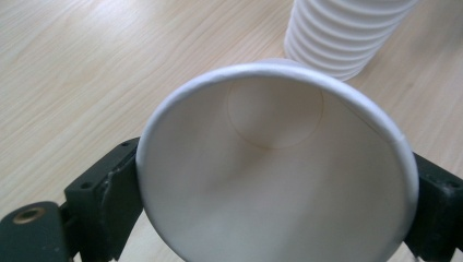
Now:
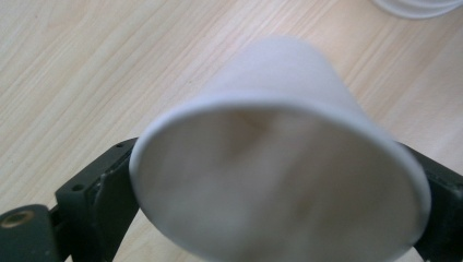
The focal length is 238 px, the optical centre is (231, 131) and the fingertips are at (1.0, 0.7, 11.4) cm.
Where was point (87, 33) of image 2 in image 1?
[94, 89]
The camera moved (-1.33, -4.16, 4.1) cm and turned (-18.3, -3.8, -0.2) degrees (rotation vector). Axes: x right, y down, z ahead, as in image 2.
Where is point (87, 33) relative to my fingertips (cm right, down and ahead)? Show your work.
Match in image 1: (94, 89)
Lens distortion: small
Without the rotation = (94, 89) rotated by (18.3, 3.8, 0.2) degrees = (100, 6)
Shift in y = 6 - 33 = -27 px
Pixels from centre = 6 - 131 = -125 px
Depth = (focal length · move down - pixels from centre · move ahead) / shift = (238 · (-4.16) - (-125) · 4.1) / (-27) = (-990.08 - (-512.5)) / (-27) = -477.58 / (-27) = 17.7 cm
Right of the camera = (x - centre x) · depth / focal length = (87 - 231) · 17.7 / 238 = -10.7 cm
Down from the camera = (y - centre y) · depth / focal length = (33 - 131) · 17.7 / 238 = -7.3 cm
From the fingertips = (right, down, depth) - fingertips = (-10.7, -7.3, 17.7) - (1.0, 0.7, 11.4) = (-11.7, -8.0, 6.3) cm
Is that point where the fingertips would close? no
